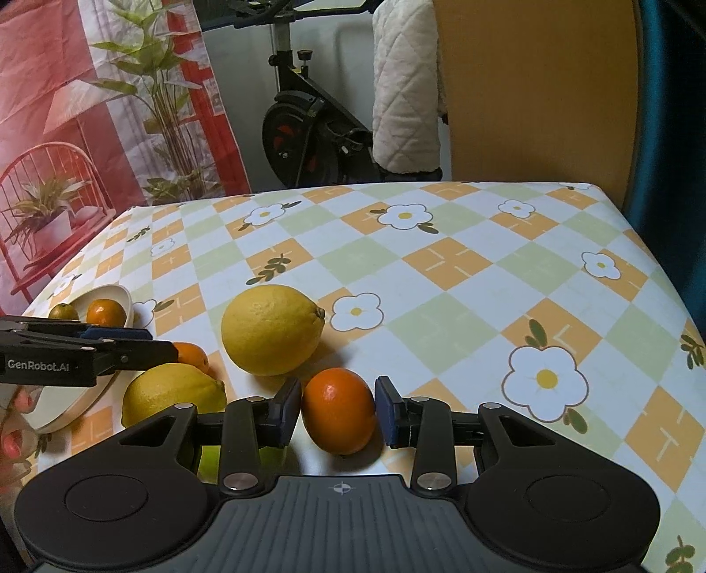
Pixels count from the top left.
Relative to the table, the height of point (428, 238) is 0 mm.
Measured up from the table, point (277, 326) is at 45 mm.
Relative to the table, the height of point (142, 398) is 51 mm.
